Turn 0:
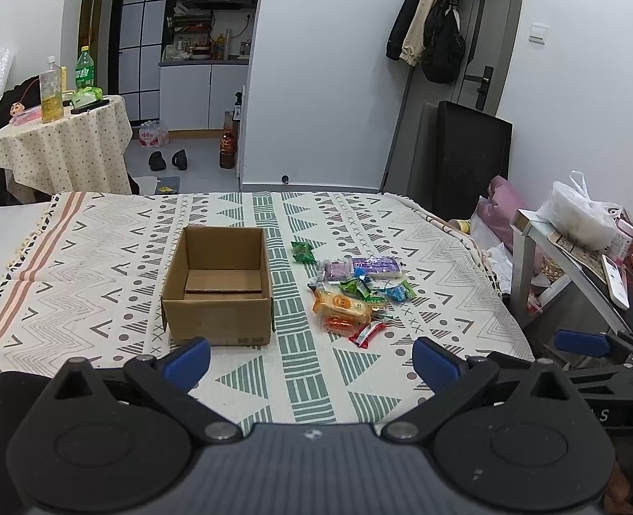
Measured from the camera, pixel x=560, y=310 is 78.5 centimetres away.
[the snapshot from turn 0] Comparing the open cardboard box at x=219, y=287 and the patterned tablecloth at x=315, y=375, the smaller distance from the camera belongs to the patterned tablecloth.
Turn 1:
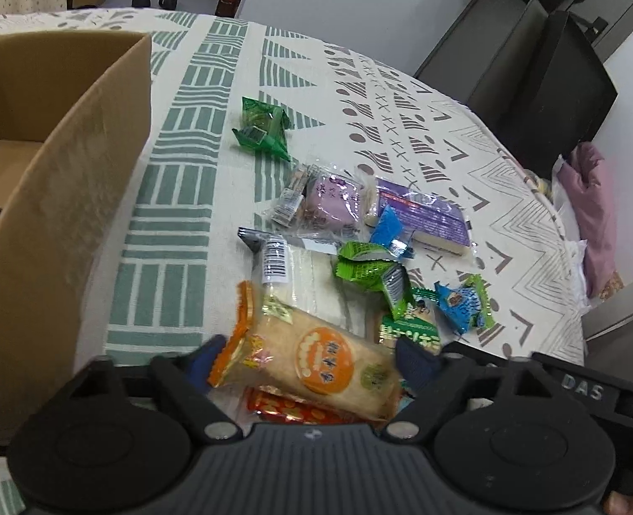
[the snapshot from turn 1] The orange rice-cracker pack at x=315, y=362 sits 12.8 centimetres from the camera.
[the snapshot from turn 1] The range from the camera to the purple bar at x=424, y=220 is 25.7 centimetres.
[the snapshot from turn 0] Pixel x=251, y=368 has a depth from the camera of 42.8 centimetres.
